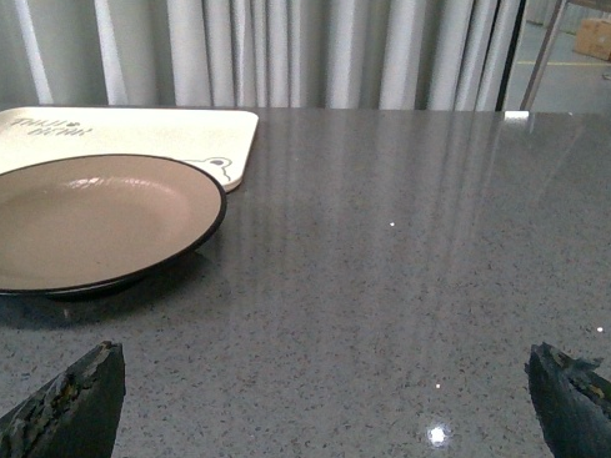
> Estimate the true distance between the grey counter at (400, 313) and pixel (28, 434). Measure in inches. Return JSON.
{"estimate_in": 12.0}
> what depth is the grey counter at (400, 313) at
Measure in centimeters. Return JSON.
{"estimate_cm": 35.3}
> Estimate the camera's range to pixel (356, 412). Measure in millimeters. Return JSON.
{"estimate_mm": 272}
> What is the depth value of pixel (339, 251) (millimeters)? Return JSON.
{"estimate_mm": 425}
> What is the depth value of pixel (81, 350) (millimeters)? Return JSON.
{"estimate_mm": 306}
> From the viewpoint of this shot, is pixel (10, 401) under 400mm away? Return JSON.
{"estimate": true}
